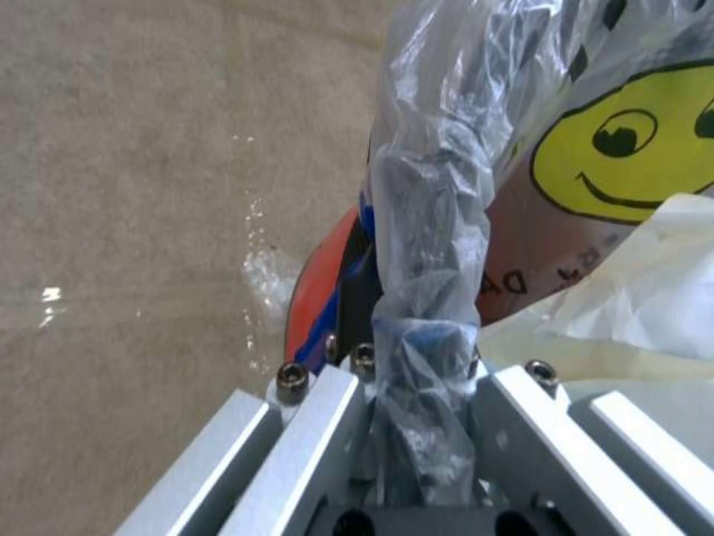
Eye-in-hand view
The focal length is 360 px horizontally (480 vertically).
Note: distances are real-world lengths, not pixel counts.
Give an estimate of the distance between pixel (25, 441) and pixel (689, 133). Answer: 575 mm.
Distance between pixel (58, 462) and pixel (39, 213) please Answer: 259 mm.
Please compute the straight-line distance between pixel (127, 105) and pixel (569, 178). Answer: 677 mm.
In terms of distance from the camera, does pixel (39, 213) exceed pixel (58, 462)? Answer: Yes.
Which of pixel (25, 441) and pixel (127, 105) is at the front, depth-wise? Answer: Pixel (25, 441).
Say the depth of pixel (79, 100). Answer: 582 mm.
Tell me the distance from the viewpoint to pixel (569, 178). Answer: 188 mm.
